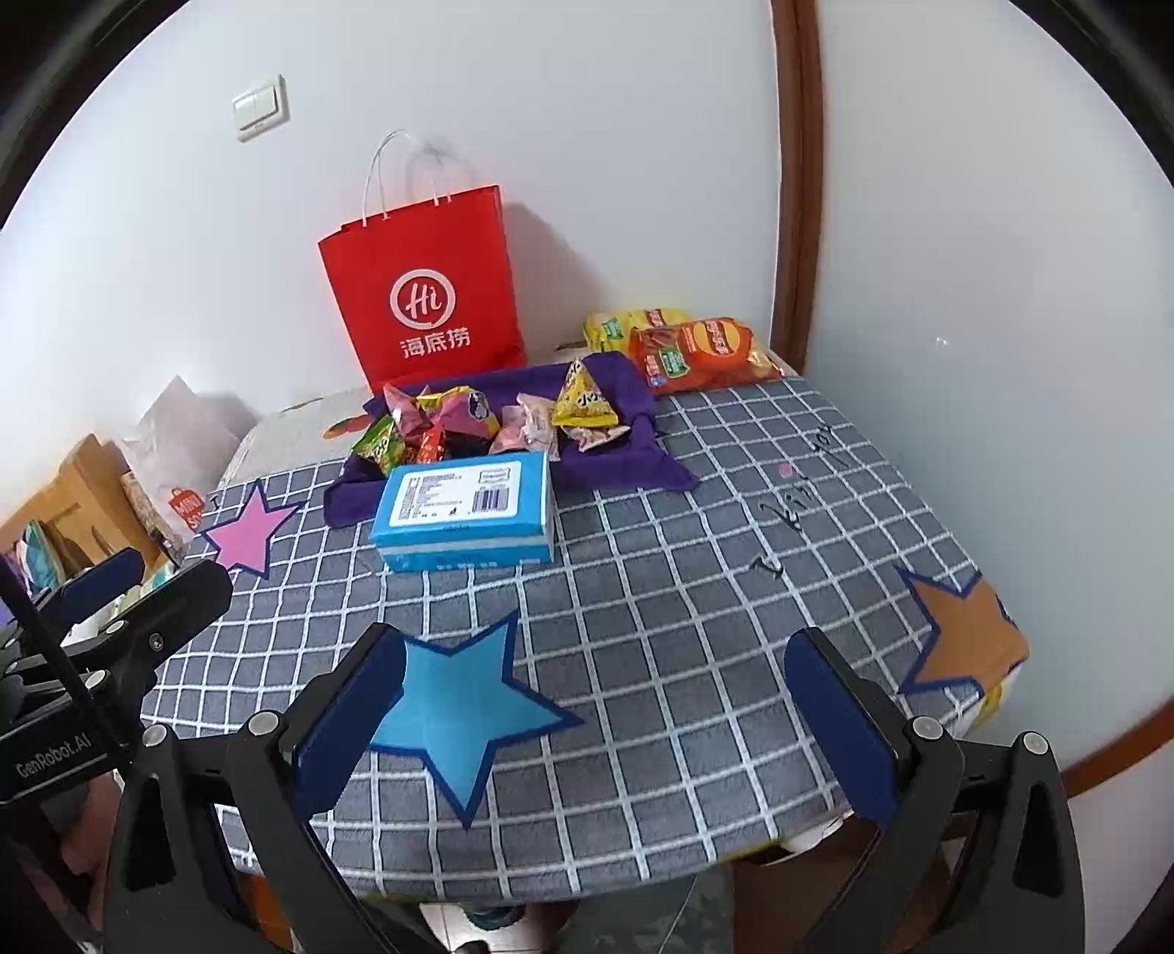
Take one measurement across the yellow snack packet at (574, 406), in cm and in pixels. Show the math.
True span ≈ 6.0 cm
Edges: (552, 421), (599, 390)
Span in pixels = √((599 - 552)² + (421 - 390)²) = 56 px
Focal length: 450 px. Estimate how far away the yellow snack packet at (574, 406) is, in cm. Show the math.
Distance from the camera = focal length · true span / span in pixels = 450 · 6.0 / 56 = 48.2 cm
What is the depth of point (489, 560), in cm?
37.9
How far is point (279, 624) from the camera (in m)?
0.346
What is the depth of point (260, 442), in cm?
58.4
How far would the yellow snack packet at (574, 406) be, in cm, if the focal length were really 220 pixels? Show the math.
Distance from the camera = focal length · true span / span in pixels = 220 · 6.0 / 56 = 23.6 cm
